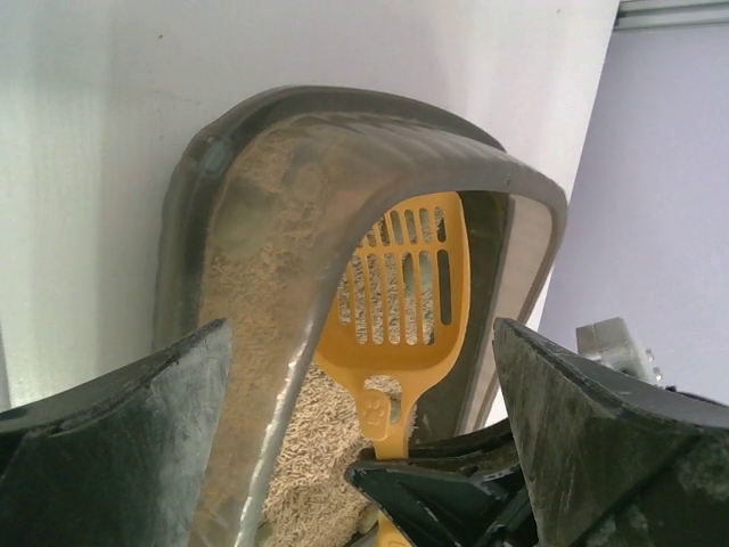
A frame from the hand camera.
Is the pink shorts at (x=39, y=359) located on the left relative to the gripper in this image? No pink shorts visible
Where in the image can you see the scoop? (x=393, y=348)
